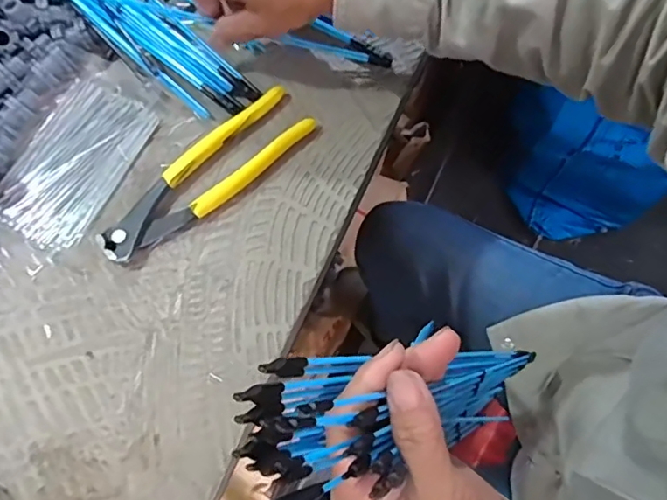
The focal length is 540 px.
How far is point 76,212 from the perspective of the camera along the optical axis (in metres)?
0.403

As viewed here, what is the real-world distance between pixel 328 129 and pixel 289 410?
230mm

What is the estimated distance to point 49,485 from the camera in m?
0.351

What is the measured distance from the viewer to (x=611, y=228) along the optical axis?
1.068m

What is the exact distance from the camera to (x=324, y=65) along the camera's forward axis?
41.4 centimetres

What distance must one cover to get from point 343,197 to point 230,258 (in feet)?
0.290

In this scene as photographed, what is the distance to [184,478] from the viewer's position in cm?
34.4

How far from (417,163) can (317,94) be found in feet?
2.429

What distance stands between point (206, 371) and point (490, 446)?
391 mm

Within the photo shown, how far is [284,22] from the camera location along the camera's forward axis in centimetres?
34.8

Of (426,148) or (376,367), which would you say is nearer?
(376,367)

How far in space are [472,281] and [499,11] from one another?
11.75 inches

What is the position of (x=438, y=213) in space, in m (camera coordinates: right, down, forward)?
(0.113, -0.039, 0.571)

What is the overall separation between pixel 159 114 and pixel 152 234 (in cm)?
9.6

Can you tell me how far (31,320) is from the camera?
383 millimetres

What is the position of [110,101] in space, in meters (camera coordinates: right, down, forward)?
(-0.167, -0.112, 0.423)

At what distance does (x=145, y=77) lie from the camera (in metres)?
0.422

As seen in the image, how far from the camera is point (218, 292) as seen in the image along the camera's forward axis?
0.374 meters

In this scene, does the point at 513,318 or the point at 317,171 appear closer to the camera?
the point at 317,171

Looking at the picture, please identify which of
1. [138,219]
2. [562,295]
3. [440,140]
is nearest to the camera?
[138,219]

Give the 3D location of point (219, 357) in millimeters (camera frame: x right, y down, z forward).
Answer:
(-74, 70, 361)

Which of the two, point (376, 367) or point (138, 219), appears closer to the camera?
point (376, 367)

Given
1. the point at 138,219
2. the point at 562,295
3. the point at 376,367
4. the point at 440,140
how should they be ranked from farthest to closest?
the point at 440,140, the point at 562,295, the point at 138,219, the point at 376,367
